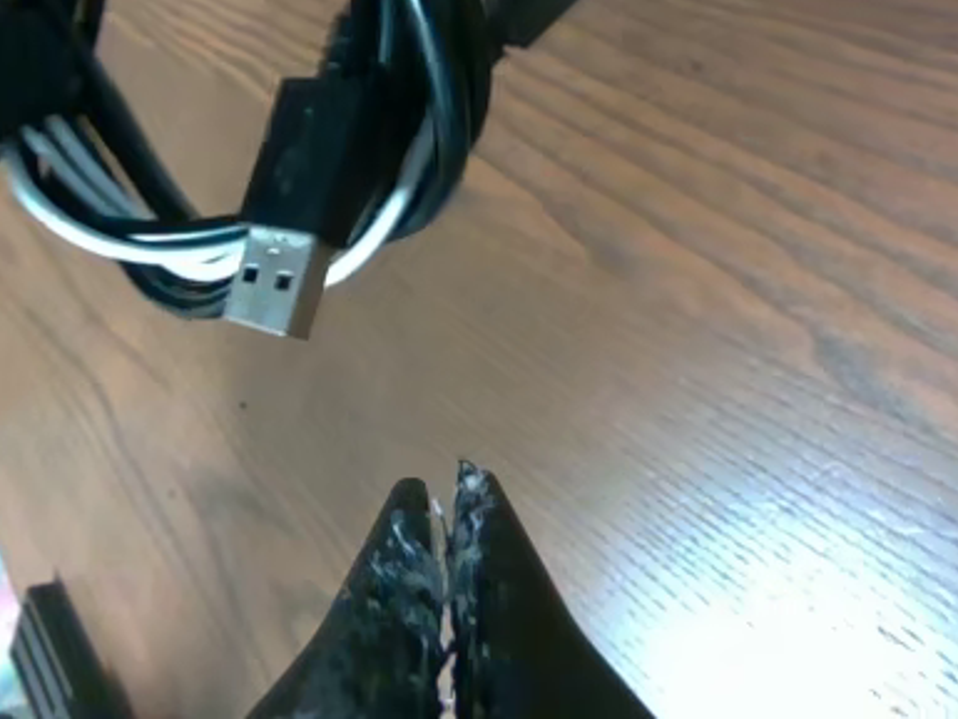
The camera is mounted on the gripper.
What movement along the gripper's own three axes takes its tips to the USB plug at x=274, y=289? About 0.7 inches to the left, 1.0 inches up and 0.8 inches forward.
